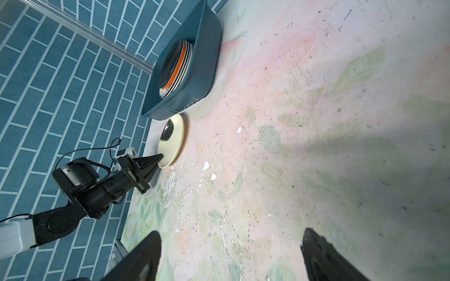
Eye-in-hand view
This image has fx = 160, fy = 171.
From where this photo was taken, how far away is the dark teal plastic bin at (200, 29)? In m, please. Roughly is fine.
0.35 m

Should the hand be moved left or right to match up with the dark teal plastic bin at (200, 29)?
Left

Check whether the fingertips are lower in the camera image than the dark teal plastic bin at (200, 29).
Yes

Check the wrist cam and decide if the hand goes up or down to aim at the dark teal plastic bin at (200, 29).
Up

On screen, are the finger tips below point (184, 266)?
No

